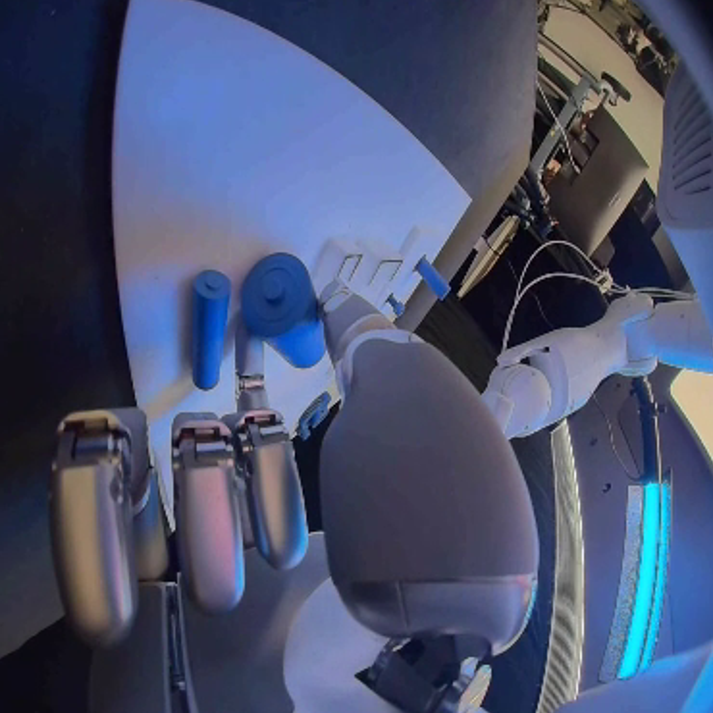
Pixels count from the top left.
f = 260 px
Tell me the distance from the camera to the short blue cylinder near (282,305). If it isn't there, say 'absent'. 11.6 centimetres
